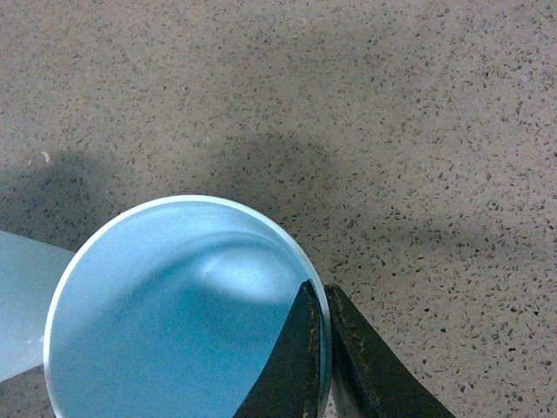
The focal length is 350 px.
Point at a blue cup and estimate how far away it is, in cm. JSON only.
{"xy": [171, 305], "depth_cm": 14.3}
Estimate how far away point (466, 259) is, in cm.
16.3
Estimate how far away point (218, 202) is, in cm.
9.5
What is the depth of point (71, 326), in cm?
10.0
